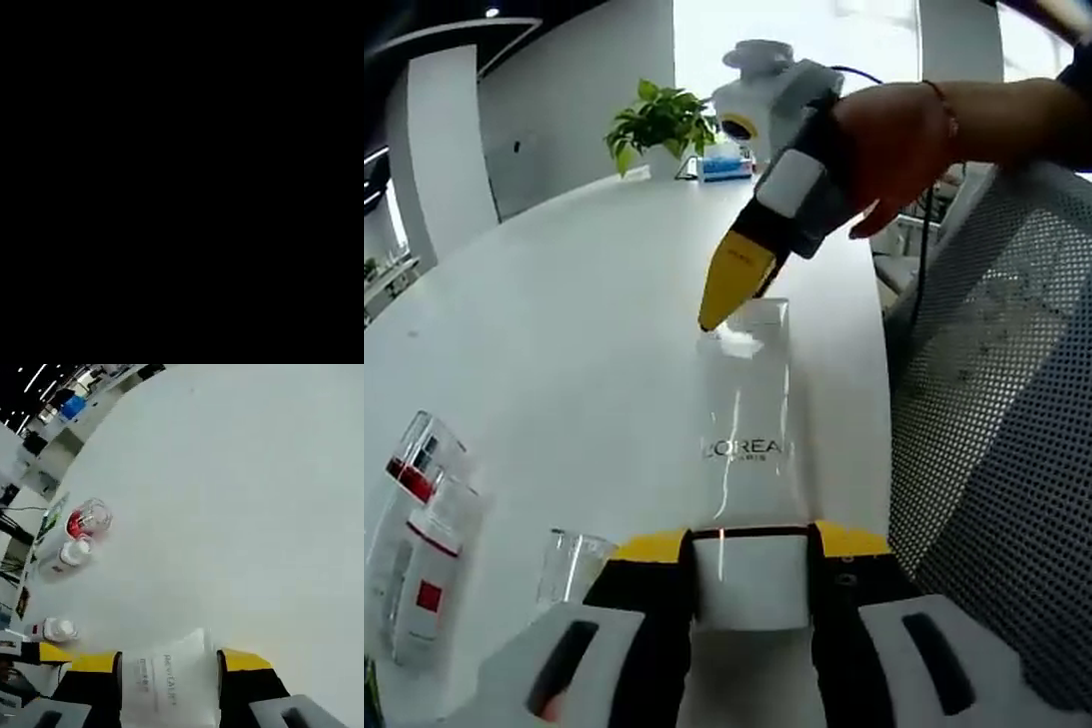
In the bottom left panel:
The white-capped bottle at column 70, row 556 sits 24.6 cm from the camera.
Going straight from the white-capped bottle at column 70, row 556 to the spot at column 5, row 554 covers 189.4 cm.
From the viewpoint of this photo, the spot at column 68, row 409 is 215.6 cm away.
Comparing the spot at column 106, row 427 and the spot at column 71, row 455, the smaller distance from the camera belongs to the spot at column 106, row 427.
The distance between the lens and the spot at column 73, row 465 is 55.3 cm.
